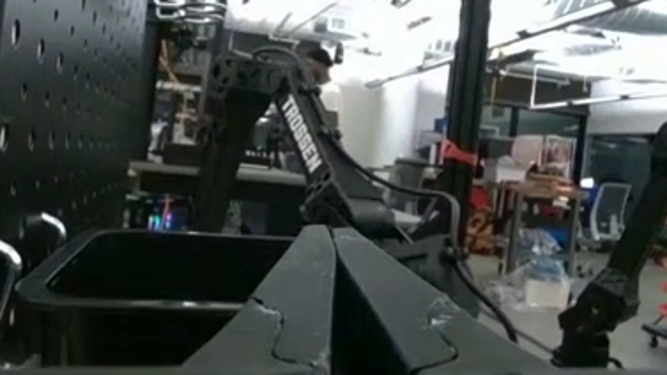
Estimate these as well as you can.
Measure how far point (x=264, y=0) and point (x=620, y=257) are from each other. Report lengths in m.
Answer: 4.52
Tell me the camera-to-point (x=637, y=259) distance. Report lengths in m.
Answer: 0.87
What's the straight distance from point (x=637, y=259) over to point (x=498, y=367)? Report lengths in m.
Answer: 0.92
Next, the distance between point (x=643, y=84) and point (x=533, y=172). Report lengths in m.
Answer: 1.22
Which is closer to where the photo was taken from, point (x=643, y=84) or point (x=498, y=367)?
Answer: point (x=498, y=367)
